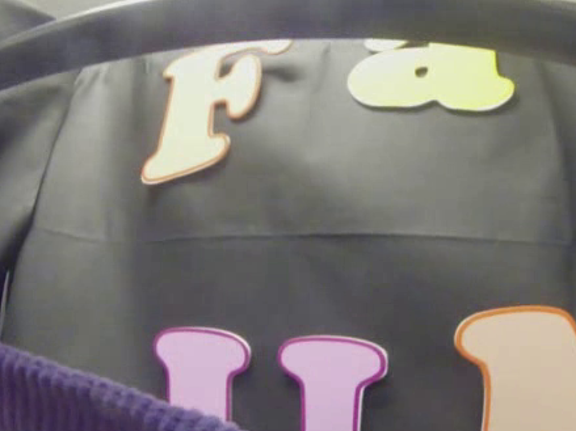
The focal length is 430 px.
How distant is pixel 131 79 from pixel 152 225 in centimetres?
45.5

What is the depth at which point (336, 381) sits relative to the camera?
0.440 meters

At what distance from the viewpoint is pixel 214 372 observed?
1.645 feet

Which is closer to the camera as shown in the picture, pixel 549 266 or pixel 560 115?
pixel 549 266

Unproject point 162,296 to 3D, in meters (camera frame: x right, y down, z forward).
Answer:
(-0.185, 0.127, 0.580)

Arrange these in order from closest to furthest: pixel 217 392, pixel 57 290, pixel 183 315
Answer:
pixel 217 392 < pixel 183 315 < pixel 57 290

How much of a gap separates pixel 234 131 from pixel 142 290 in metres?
0.312

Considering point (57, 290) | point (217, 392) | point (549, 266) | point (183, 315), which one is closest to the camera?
point (549, 266)

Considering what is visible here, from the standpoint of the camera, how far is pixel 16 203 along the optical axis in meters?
0.660

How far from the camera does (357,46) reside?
67.2 centimetres

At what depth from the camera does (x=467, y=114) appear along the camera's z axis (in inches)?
21.21

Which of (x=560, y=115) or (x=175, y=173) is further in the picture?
(x=175, y=173)

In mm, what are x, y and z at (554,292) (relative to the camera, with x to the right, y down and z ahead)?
(295, 84, 390)

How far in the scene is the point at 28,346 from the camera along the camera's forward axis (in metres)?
0.582

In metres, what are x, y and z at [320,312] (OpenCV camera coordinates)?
(0.039, 0.131, 0.486)

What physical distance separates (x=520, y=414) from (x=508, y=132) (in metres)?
0.407

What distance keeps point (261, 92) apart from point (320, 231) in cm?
31.7

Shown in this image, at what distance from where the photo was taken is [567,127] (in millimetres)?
485

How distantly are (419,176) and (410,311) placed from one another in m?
0.199

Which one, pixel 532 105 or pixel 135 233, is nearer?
pixel 532 105

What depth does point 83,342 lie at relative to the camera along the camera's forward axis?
0.572 metres

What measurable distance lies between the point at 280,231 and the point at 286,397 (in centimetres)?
24.2

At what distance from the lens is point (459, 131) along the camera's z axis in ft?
1.740
